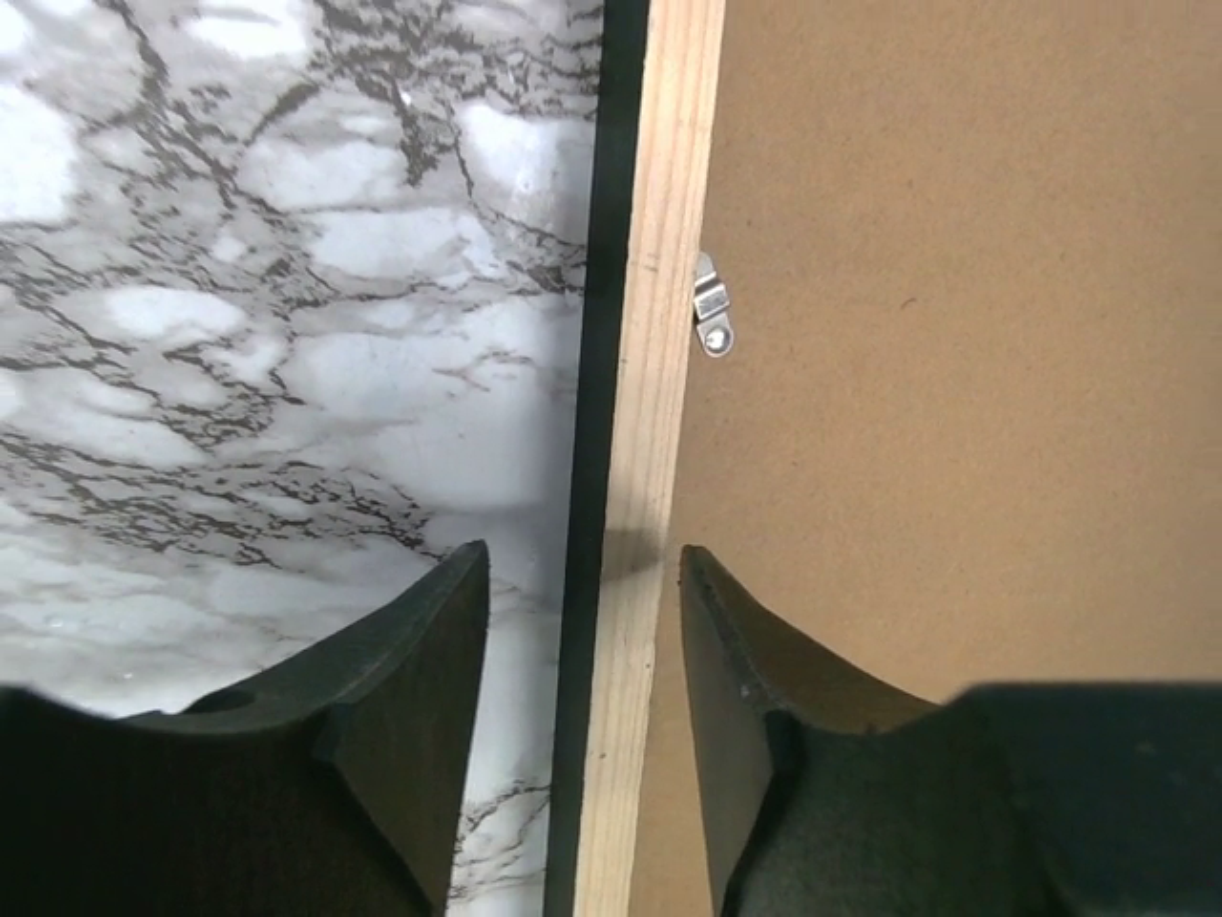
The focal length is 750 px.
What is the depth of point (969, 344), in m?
0.187
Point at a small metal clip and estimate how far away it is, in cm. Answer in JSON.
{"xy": [711, 300], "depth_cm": 15.2}
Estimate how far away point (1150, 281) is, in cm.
20.7
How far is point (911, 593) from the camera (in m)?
0.205
